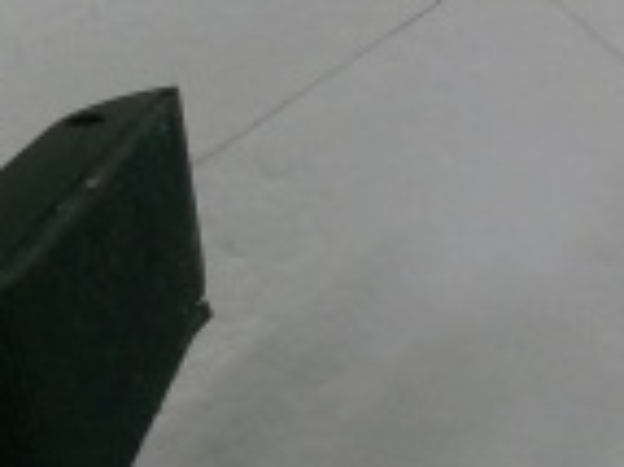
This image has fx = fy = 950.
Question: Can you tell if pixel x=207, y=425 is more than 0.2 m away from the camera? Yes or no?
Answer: no

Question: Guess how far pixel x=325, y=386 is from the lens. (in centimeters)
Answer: 12.8

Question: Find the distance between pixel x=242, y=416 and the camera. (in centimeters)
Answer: 12.7

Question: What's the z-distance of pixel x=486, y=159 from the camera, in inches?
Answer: 5.5

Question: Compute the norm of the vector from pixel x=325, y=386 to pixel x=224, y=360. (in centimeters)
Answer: 1.4

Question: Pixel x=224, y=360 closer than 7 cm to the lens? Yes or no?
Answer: no

